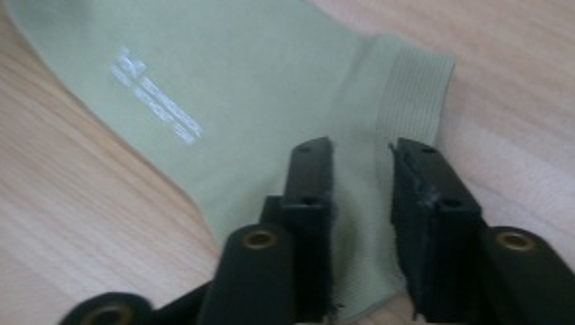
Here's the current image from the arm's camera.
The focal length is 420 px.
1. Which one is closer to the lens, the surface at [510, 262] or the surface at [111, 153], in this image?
the surface at [510, 262]
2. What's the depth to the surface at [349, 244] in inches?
about 4.5 inches
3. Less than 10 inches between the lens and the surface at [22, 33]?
yes
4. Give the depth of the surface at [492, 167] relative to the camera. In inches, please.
about 5.4 inches
